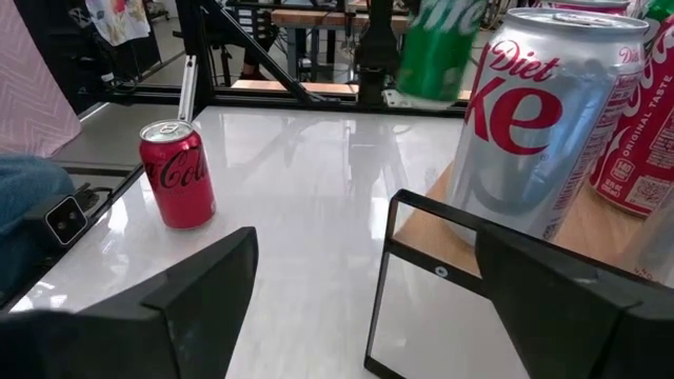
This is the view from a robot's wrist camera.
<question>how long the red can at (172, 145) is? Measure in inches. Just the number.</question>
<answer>5.2</answer>
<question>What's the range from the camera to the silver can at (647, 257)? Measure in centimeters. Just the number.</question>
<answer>16.6</answer>
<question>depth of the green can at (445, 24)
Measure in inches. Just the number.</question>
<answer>11.8</answer>
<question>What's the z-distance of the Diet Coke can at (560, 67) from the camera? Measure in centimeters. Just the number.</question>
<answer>13.3</answer>
